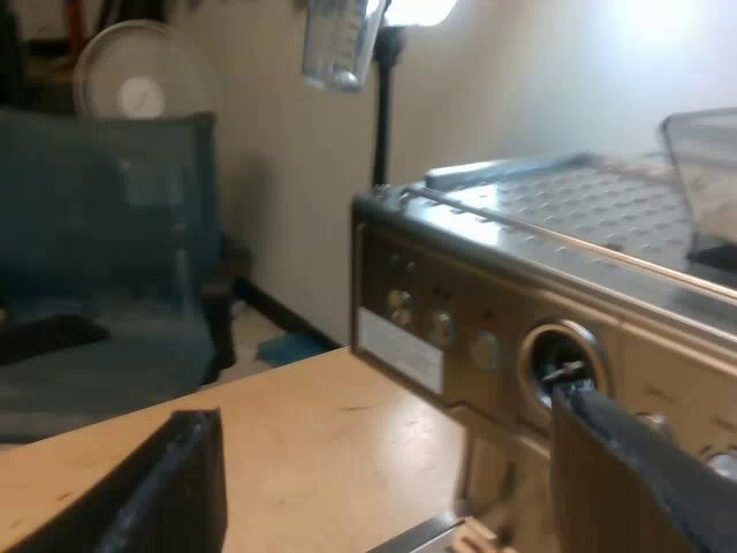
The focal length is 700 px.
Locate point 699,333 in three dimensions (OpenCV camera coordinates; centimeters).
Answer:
(10.2, 1.4, 22.6)

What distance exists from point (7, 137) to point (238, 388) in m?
0.825

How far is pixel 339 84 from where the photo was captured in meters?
0.451

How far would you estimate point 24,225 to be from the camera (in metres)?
1.385

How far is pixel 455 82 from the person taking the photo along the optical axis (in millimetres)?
1526

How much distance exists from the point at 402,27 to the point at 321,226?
0.931m

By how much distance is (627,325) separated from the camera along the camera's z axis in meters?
0.247

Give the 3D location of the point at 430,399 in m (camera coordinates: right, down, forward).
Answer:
(0.027, 0.058, 0.368)

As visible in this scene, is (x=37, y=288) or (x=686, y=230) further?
(x=37, y=288)

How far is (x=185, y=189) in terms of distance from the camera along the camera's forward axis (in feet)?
4.452

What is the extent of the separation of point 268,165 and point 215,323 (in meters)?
0.969

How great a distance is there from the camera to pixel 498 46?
1.426 meters

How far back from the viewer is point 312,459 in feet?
2.280

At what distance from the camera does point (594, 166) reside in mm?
462

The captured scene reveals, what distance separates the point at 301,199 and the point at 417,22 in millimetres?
978

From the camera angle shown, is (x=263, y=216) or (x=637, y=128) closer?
(x=637, y=128)

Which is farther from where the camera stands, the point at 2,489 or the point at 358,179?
the point at 358,179
